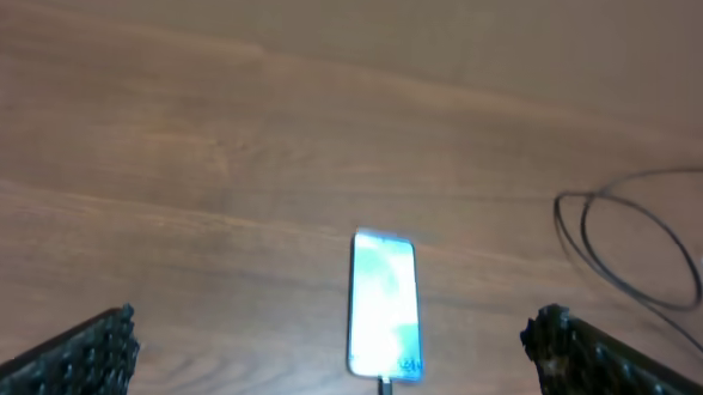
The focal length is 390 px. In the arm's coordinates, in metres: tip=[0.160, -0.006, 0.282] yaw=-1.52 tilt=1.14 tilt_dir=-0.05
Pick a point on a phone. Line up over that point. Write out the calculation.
Phone: pixel (385, 357)
Spot straight below the gripper: below the picture
Gap right in the picture: about 0.129 m
Gap up in the picture: about 0.080 m
Picture right, in the arm's axes = (cos(yaw), sin(yaw)) = (cos(-1.52), sin(-1.52)) = (0.051, -0.999)
Picture up, in the arm's axes = (-sin(yaw), cos(yaw)) = (0.999, 0.051)
Move = gap right * picture right + gap up * picture up = 0.129 * (0.051, -0.999) + 0.080 * (0.999, 0.051) = (0.086, -0.125) m
Goal = tip + move = (0.160, -0.006) + (0.086, -0.125) = (0.246, -0.131) m
Length of the move = sqrt(0.086^2 + (-0.125)^2) = 0.152 m
Already lined up (within 0.02 m)? 0.152 >= 0.02, so no
